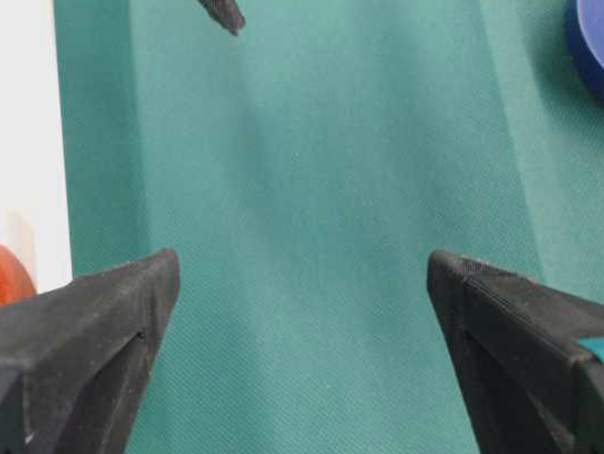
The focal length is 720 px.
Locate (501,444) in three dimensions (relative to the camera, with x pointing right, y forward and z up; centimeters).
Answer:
(3.5, 12.6, -3.8)

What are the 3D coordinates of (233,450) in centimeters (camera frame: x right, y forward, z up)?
(-2.3, 23.6, -7.4)

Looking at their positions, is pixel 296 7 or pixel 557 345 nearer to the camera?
pixel 557 345

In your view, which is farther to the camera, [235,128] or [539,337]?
[235,128]

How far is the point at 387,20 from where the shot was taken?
0.857 ft

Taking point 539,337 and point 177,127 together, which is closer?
point 539,337

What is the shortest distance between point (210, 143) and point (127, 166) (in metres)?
0.032

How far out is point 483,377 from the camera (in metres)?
0.136

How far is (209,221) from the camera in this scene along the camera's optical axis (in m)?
0.253

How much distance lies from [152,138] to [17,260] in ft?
0.216

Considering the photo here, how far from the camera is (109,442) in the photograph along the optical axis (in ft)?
0.412

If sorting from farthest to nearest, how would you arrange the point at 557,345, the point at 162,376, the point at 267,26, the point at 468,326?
the point at 267,26, the point at 162,376, the point at 468,326, the point at 557,345

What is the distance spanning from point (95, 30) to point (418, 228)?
0.472 feet

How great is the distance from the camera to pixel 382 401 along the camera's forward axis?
23.4 cm

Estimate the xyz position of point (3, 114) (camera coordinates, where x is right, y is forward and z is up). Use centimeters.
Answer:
(-11.4, 27.1, 4.3)

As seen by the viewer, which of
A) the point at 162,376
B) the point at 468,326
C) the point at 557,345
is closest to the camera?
the point at 557,345

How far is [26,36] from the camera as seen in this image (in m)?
0.276

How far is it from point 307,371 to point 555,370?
0.474 feet

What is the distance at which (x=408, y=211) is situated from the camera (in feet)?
0.808

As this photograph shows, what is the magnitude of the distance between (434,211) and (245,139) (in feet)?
0.235

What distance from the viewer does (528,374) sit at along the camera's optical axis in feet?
0.363

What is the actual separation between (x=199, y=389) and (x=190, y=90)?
0.354 ft

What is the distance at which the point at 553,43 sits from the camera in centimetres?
25.3
